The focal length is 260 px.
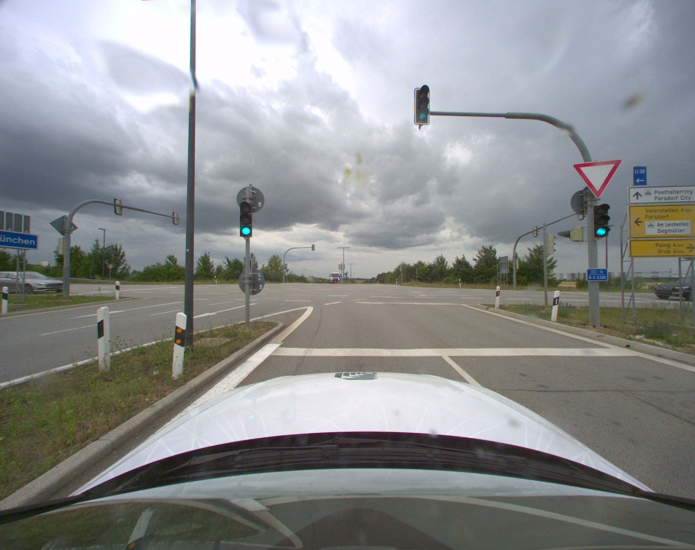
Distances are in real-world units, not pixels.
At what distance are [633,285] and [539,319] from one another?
37.6 m

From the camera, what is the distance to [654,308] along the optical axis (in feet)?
37.4

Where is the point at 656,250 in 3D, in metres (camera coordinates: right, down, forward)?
(9.83, -0.71, 8.41)

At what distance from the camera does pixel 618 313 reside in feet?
35.4

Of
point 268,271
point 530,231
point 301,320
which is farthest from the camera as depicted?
point 268,271

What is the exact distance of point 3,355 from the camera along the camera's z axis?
16.6 feet

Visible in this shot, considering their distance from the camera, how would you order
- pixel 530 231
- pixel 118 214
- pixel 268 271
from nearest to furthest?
pixel 118 214, pixel 530 231, pixel 268 271

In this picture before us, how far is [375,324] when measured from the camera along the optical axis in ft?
26.2

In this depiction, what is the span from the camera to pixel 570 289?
28.6 meters

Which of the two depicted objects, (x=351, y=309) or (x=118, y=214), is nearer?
(x=351, y=309)

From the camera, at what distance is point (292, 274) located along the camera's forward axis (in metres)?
59.6

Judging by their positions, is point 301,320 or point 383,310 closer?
point 301,320

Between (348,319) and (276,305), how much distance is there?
5.09 m

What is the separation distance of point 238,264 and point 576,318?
46500 mm

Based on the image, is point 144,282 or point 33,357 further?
point 144,282

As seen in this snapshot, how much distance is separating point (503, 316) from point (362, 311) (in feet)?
17.0

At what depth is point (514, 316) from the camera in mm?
9517

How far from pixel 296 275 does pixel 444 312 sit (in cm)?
5143

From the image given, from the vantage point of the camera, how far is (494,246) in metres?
42.1

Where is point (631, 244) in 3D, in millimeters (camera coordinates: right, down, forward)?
(9109, -922, 8487)

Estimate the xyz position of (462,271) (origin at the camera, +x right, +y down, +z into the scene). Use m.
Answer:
(18.28, -0.31, 43.07)

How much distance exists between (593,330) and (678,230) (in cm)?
565

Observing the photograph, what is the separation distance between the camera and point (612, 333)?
629 centimetres
